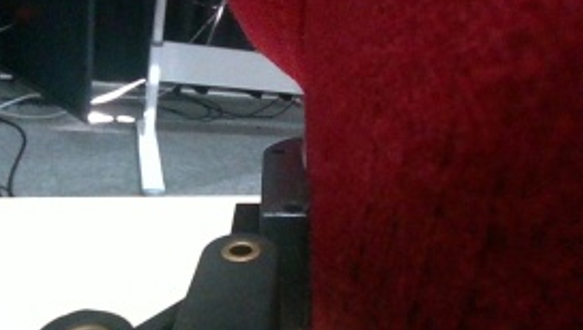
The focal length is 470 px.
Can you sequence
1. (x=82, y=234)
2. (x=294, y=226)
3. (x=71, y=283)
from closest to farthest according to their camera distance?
1. (x=294, y=226)
2. (x=71, y=283)
3. (x=82, y=234)

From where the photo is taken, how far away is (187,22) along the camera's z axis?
177.3cm

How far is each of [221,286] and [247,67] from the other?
1.65 metres

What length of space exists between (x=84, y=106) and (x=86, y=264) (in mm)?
1289

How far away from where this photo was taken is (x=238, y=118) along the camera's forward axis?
208.9 centimetres

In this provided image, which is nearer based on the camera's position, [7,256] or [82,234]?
[7,256]

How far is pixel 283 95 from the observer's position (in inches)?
92.65

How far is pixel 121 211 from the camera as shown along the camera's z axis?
0.45 m

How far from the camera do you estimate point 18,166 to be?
1.42 metres

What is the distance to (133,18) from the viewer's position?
5.992 feet

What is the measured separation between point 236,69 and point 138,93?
52.3 cm

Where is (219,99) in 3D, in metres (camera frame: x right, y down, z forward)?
(-0.345, -0.313, 2.223)

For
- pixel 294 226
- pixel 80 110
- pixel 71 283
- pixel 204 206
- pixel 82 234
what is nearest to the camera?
pixel 294 226

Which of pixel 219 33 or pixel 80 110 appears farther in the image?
pixel 219 33

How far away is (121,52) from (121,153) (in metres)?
0.50

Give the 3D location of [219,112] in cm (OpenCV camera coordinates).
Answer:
(-32.5, -23.7, 209.8)

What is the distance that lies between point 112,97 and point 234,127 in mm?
507

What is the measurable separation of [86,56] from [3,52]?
1.831 ft

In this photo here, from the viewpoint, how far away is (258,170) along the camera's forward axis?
5.700ft

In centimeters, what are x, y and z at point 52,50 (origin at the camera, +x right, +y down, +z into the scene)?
(-79.8, -38.3, 152.5)

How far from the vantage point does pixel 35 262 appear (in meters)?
0.37

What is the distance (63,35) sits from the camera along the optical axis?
57.45 inches

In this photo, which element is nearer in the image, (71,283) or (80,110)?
(71,283)
